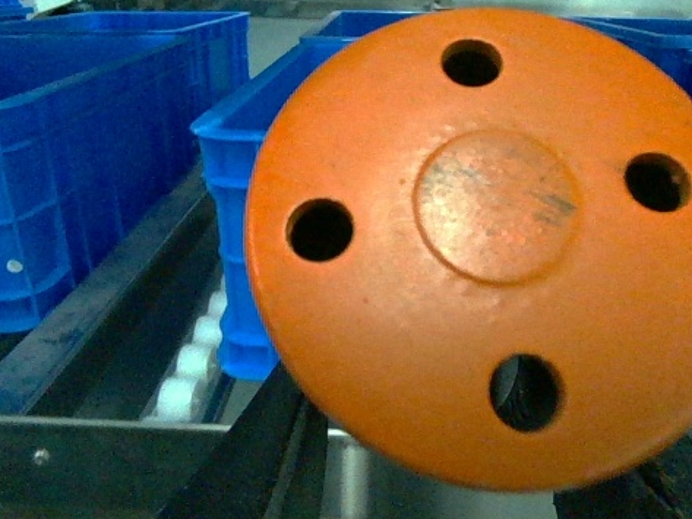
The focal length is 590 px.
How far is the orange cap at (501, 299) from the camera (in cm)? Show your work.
Physical span ≈ 6.2 cm
Endpoints: (501, 10), (501, 489)
Apparent span = 489 − 10 = 479 px
Distance from the camera = focal length × physical span / apparent span = 590 × 6.2 / 479 = 7.6 cm
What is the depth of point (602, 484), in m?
0.080
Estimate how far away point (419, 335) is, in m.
0.073
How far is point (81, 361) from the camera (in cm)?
36.8
